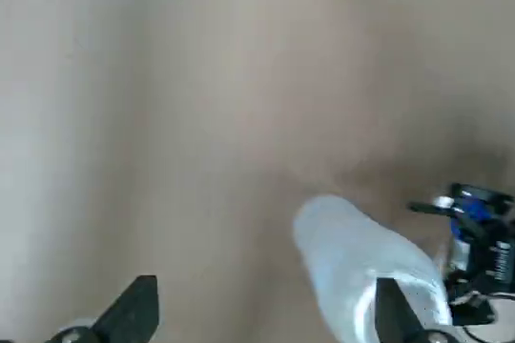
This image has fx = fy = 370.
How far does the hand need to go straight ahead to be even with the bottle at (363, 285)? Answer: about 9 cm
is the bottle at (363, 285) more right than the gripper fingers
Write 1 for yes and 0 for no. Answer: 1
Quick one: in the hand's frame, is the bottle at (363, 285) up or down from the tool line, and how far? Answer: down: 4 cm
